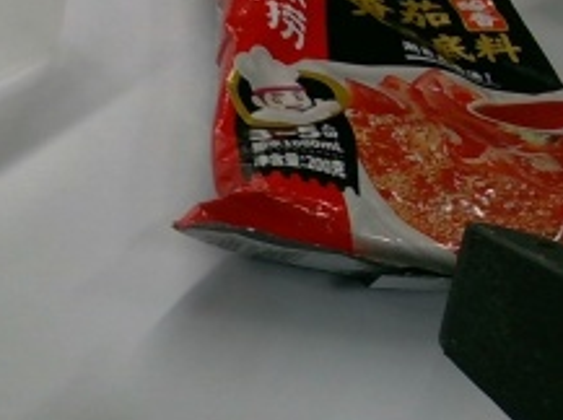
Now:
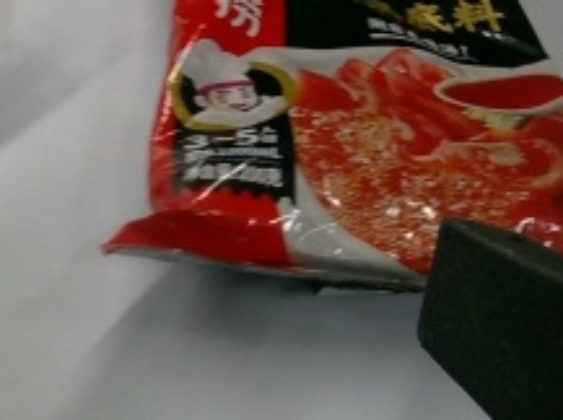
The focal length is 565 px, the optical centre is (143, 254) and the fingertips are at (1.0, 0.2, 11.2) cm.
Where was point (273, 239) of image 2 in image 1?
[340, 225]
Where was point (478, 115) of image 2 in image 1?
[512, 130]
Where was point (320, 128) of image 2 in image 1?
[377, 128]
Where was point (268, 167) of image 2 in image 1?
[332, 159]
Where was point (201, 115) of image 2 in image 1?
[258, 113]
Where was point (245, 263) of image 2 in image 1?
[314, 245]
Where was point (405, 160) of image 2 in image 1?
[456, 162]
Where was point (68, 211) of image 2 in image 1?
[123, 200]
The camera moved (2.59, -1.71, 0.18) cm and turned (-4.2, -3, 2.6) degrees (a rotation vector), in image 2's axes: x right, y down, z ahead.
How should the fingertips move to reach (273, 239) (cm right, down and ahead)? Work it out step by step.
In image 1: (340, 225)
Lens distortion: small
Without the rotation = (340, 225) rotated by (4.2, 3, -2.6) degrees = (373, 172)
Shift in x = 373 - 273 = 100 px
Pixels from centre = 373 - 143 = 230 px
Depth = (focal length * move right - pixels from centre * move ahead) / shift = (565 * 2.59 - 230 * 0.18) / 100 = (1463.35 - 41.4) / 100 = 1421.95 / 100 = 14.2 cm
Right of the camera = (x - centre x) * depth / focal length = (273 - 143) * 14.2 / 565 = 3.3 cm
Down from the camera = (y - centre y) * depth / focal length = (239 - 254) * 14.2 / 565 = -0.4 cm
From the fingertips = (right, down, depth) - fingertips = (3.3, -0.4, 14.2) - (1.0, 0.2, 11.2) = (2.3, -0.6, 3.0) cm
If I closed now, would that point be between the fingertips? no
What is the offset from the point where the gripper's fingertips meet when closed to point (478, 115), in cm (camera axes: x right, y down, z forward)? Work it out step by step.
In image 1: (512, 130)
Lens distortion: small
Without the rotation = (512, 130) rotated by (4.2, 3, -2.6) degrees = (557, 62)
Shift in x = 557 - 478 = 79 px
Pixels from centre = 557 - 143 = 414 px
Depth = (focal length * move right - pixels from centre * move ahead) / shift = (565 * 2.59 - 414 * 0.18) / 79 = (1463.35 - 74.52) / 79 = 1388.83 / 79 = 17.6 cm
Right of the camera ≈ 10.6 cm
Down from the camera ≈ -4.4 cm
From the fingertips = (right, down, depth) - fingertips = (10.6, -4.4, 17.6) - (1.0, 0.2, 11.2) = (9.6, -4.6, 6.4) cm
If I closed now, would that point be between the fingertips? no
